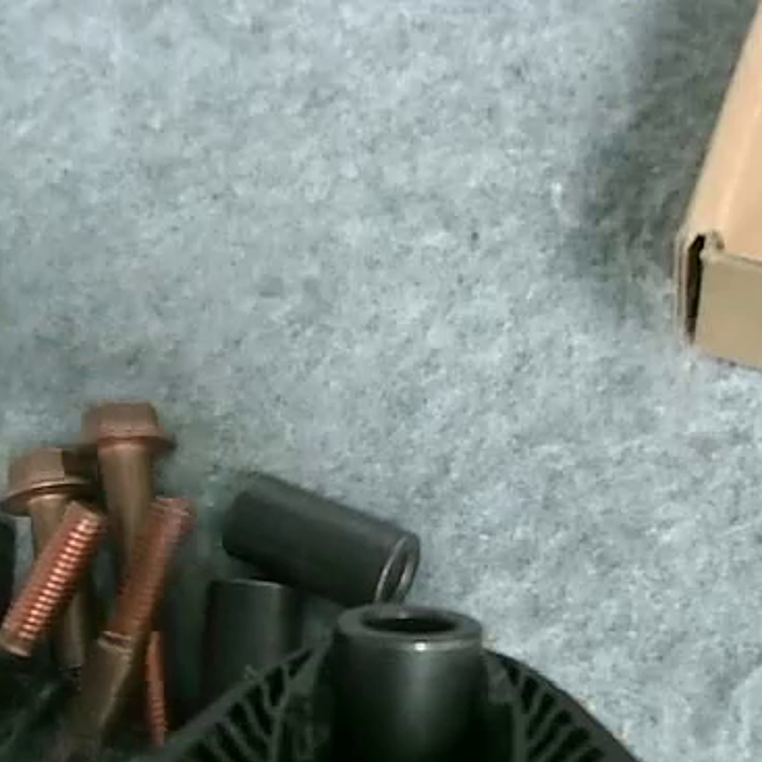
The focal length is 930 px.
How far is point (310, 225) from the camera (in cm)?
20.1
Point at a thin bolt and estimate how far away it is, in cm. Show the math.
Pixel: (67, 555)
Edges: (13, 653), (92, 509)
Span in the image = sqrt((92 - 13)^2 + (653 - 509)^2) = 164 px
Physical span ≈ 3.0 cm
Depth = focal length * physical span / span in the image = 930 * 3.0 / 164 = 17.0 cm
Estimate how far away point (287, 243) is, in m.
0.201
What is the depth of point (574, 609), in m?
0.170
